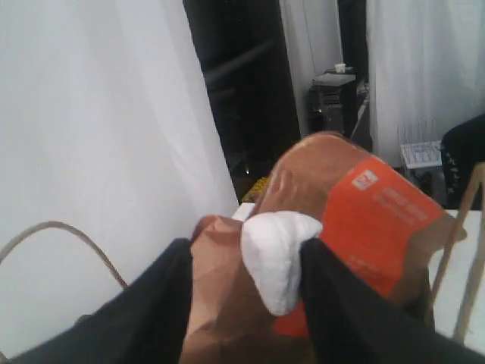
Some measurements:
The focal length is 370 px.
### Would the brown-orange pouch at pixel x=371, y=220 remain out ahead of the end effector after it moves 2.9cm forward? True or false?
true

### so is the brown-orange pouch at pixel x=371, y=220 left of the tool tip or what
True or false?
false

